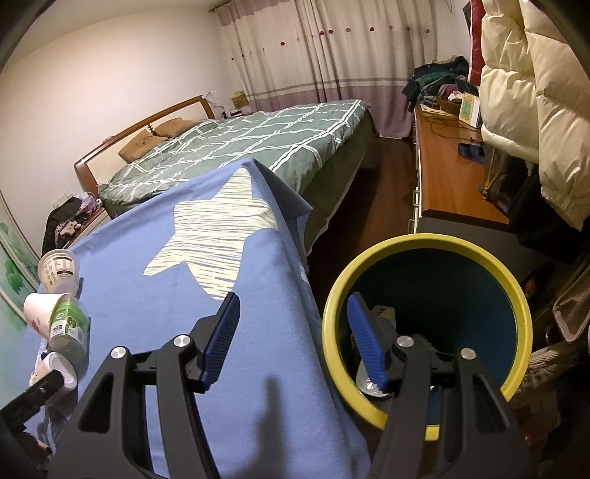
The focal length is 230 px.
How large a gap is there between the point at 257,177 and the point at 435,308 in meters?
0.344

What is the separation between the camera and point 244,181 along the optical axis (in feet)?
1.103

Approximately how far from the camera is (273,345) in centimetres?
14.9

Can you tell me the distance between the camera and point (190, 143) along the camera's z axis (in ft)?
5.968

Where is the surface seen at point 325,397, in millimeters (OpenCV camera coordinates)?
(21, 98, 116)

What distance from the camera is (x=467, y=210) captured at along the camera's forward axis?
442 millimetres

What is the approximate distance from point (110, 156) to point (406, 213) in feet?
9.202

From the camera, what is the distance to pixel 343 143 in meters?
1.204

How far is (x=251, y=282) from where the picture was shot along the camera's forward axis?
19.9 cm

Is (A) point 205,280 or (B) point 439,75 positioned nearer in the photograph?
(A) point 205,280

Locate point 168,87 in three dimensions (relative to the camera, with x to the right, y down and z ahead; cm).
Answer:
(-156.8, -194.4, 204.5)

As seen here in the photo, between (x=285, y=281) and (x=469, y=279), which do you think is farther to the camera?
(x=469, y=279)

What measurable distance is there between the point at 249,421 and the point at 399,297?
0.259 meters

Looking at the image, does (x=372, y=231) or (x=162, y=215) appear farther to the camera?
(x=372, y=231)

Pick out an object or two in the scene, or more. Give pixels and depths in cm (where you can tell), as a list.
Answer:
- bed [240,147]: 120.5 cm
- wooden desk [446,173]: 58.6 cm
- blue cloth [264,307]: 17.6 cm
- yellow-rimmed bin [428,332]: 30.3 cm
- white puffy jacket [531,111]

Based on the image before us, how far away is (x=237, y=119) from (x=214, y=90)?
1.130 metres

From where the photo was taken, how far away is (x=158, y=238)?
0.973 feet

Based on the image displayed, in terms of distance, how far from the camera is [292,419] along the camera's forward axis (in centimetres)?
10.6
